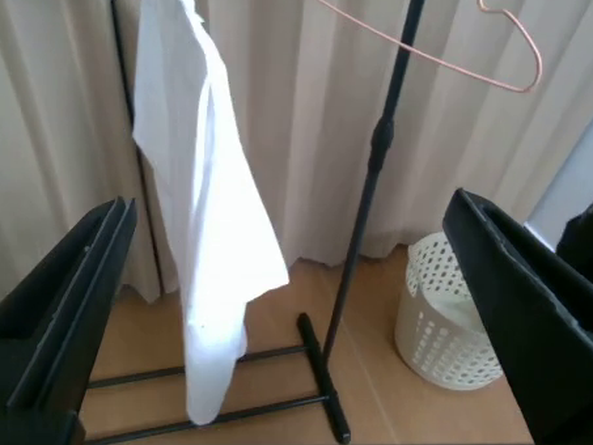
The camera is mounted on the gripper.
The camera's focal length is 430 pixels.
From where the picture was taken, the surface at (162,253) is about 1.275m away.
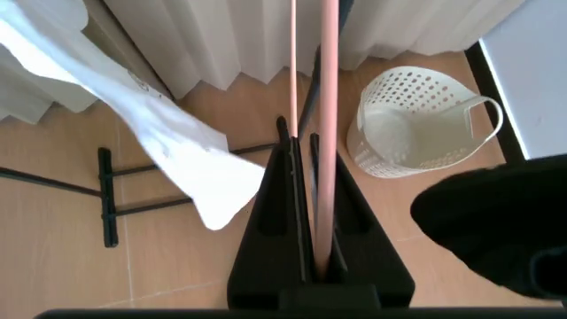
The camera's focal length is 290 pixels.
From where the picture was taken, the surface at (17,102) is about 1.102m away.
